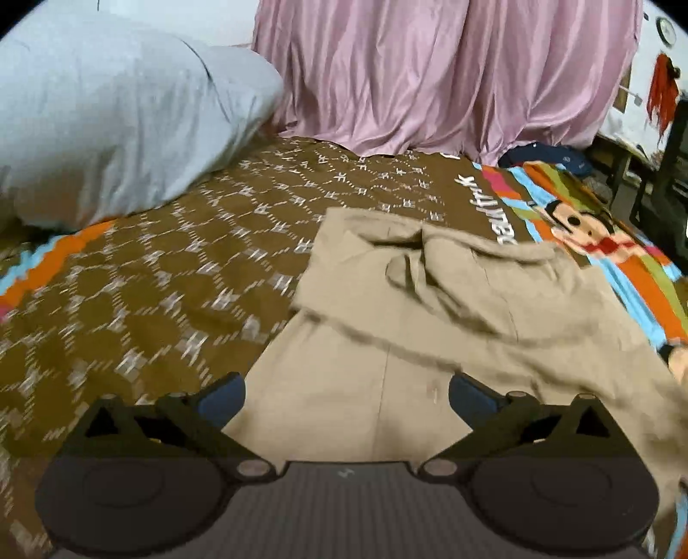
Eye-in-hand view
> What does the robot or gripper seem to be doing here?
Folding clothing on a bed
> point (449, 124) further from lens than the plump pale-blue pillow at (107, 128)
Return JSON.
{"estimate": true}
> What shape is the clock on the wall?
Round
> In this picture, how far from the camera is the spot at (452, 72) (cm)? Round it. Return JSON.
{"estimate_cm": 96}
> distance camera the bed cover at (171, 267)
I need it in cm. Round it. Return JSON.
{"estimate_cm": 39}
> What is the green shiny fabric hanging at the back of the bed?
The shiny fabric at the back is pink, not green, and it looks like a curtain.
